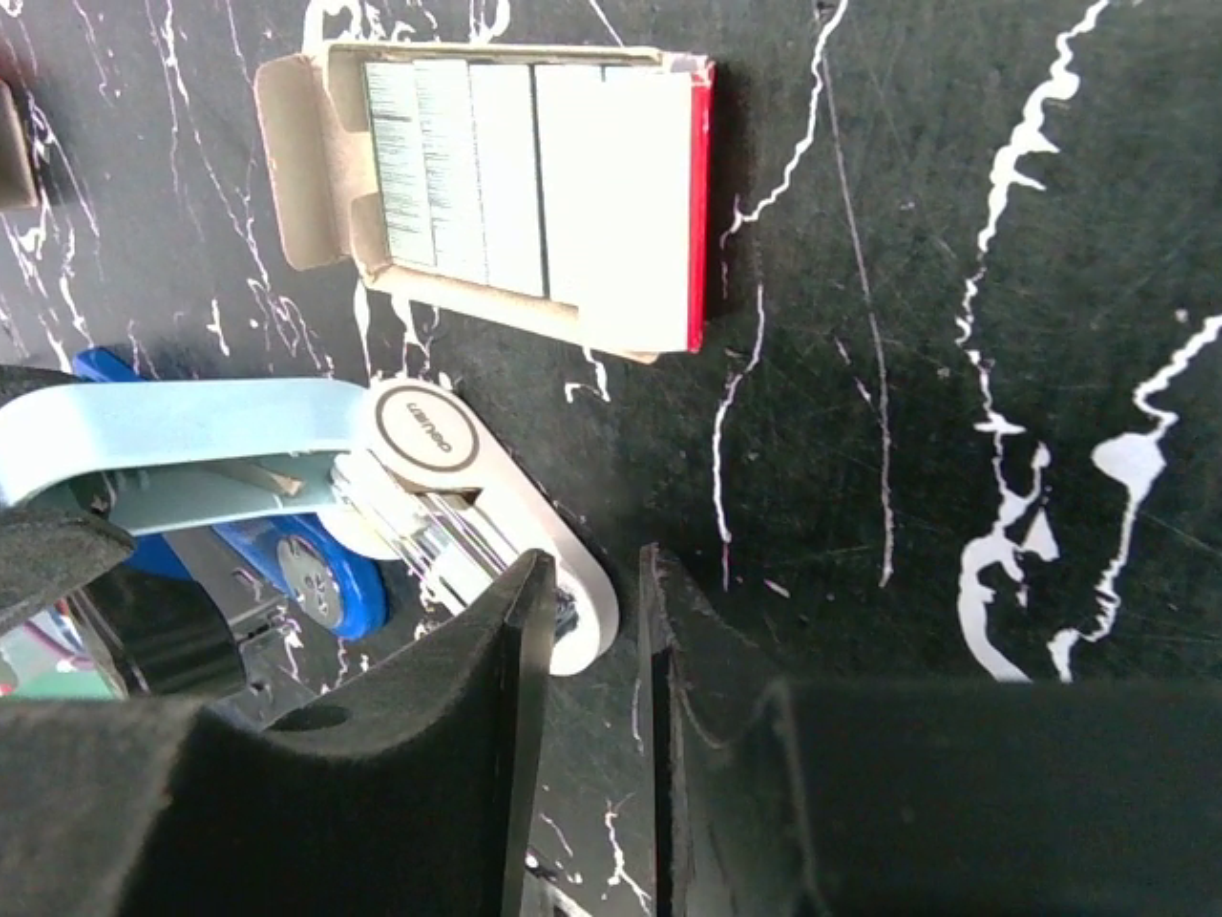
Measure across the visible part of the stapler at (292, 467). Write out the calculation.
Physical span ~ 9.4 cm
Endpoints: (37, 390), (592, 558)
Span in the image = sqrt((592 - 37)**2 + (558 - 390)**2) = 580 px
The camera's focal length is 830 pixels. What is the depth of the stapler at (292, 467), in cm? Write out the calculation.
Distance from the camera = focal length * physical span / span in the image = 830 * 9.4 / 580 = 13.5 cm
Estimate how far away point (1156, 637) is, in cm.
10.2
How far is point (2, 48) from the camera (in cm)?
23.5
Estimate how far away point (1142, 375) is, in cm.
9.2
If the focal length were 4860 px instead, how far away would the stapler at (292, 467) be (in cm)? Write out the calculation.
Distance from the camera = focal length * physical span / span in the image = 4860 * 9.4 / 580 = 78.8 cm
